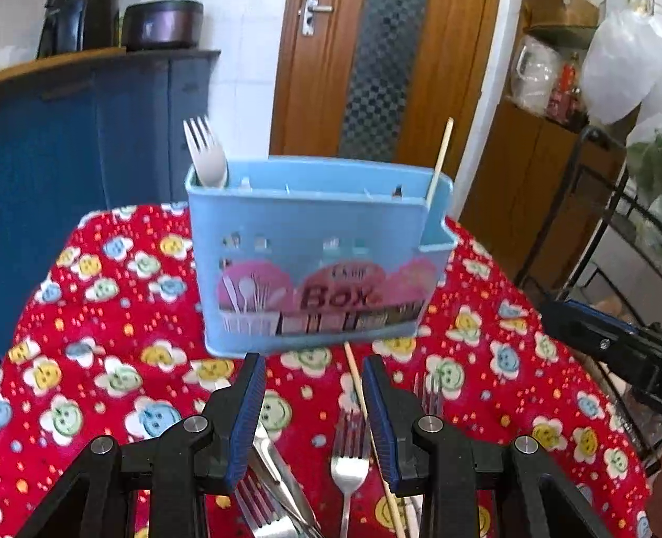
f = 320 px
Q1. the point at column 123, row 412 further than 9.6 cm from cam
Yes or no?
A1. Yes

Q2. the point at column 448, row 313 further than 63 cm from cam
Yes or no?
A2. No

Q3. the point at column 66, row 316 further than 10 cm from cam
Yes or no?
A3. Yes

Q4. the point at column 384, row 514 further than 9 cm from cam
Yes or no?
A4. Yes

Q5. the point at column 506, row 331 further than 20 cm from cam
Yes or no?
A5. Yes

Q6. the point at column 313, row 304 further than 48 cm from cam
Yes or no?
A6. No

